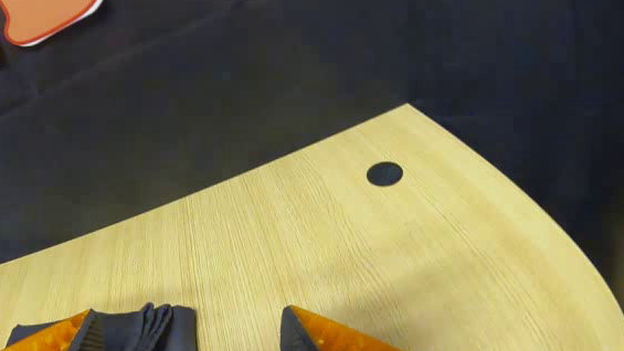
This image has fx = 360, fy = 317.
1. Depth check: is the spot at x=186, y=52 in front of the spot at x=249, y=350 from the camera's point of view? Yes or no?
no
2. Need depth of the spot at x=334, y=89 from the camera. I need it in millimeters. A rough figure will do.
About 553 millimeters.
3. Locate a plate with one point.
This image doesn't seem to have a plate in it.
